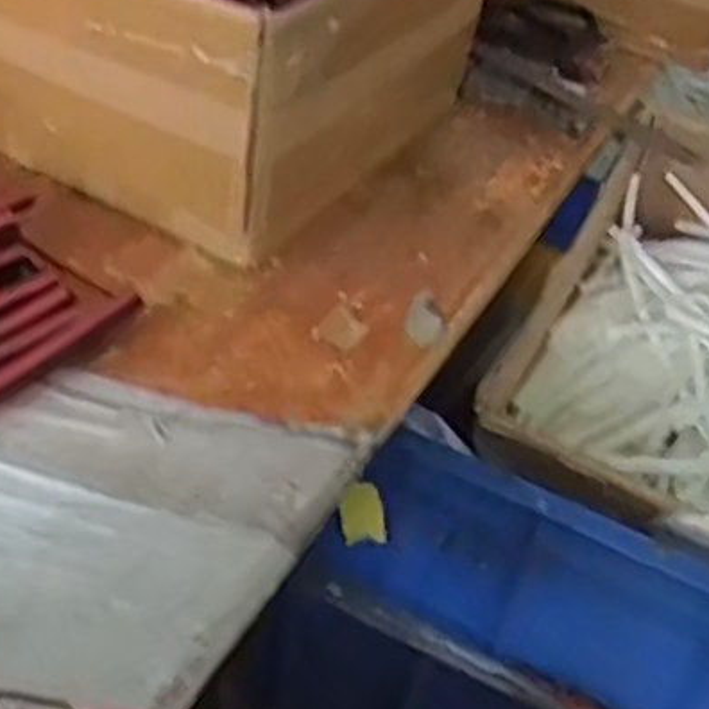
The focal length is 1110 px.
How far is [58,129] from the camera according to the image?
2.406 feet

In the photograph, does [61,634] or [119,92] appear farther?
[119,92]

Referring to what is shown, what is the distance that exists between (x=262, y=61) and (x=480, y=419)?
30.5cm

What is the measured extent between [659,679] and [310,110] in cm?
45.5

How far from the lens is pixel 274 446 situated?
609 mm

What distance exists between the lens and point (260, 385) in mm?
650

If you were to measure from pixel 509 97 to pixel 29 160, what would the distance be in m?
0.395

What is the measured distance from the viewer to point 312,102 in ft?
2.235

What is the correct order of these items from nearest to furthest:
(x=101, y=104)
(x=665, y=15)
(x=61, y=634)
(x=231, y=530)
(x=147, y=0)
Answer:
(x=61, y=634) → (x=231, y=530) → (x=147, y=0) → (x=101, y=104) → (x=665, y=15)

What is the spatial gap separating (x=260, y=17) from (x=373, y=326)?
0.203 meters

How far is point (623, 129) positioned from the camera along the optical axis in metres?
0.893

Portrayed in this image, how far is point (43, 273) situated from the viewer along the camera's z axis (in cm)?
69.9

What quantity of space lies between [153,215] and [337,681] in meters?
0.492

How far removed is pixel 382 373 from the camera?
66.4 cm

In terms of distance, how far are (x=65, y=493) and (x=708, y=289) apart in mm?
587

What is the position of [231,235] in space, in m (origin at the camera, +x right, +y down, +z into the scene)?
(-0.079, -0.076, 0.708)

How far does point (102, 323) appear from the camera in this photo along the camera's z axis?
658 mm

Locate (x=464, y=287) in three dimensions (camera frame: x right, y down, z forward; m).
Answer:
(0.074, -0.045, 0.741)

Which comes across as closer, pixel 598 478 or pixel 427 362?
pixel 427 362

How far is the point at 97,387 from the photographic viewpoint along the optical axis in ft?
2.052

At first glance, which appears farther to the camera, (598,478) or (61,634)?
(598,478)

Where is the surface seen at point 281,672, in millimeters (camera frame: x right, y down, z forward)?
(-66, 291, 1037)

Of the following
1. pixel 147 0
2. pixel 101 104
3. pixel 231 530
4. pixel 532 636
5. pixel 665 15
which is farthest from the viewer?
pixel 665 15
